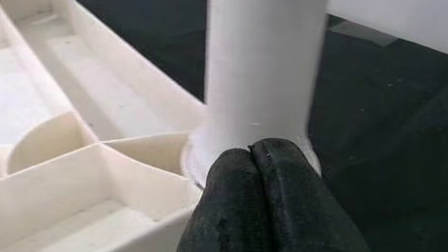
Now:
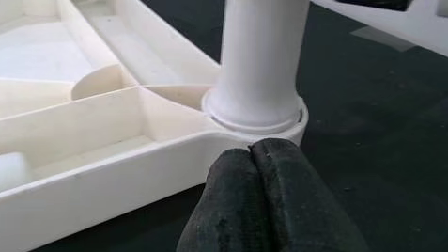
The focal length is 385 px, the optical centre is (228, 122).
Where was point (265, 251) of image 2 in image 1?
on the gripper
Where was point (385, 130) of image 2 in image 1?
[378, 141]
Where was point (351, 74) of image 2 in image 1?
[335, 78]
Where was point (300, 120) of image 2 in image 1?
hidden
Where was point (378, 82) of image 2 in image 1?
[364, 84]
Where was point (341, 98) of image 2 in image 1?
[327, 107]
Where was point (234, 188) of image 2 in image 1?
on the gripper
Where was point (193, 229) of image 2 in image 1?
on the gripper
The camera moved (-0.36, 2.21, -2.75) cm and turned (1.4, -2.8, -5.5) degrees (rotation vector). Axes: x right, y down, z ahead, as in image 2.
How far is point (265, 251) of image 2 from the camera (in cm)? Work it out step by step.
Same point in image 1: it moves with the camera, so can't triangulate
Depth: about 6.0 cm
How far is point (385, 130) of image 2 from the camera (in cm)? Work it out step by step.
Same point in image 1: (378, 141)
Lens distortion: small
With the camera's turn undone = (378, 141) rotated by (-1.4, 2.8, 5.5) degrees = (397, 166)
Parallax in y = 166 - 130 = 36 px
Pixels from centre = 166 - 122 = 44 px
Depth = (focal length * move down - pixels from centre * move ahead) / parallax = (385 * 2.21 - 44 * (-2.75)) / 36 = (850.85 - (-121)) / 36 = 971.85 / 36 = 27.0 cm
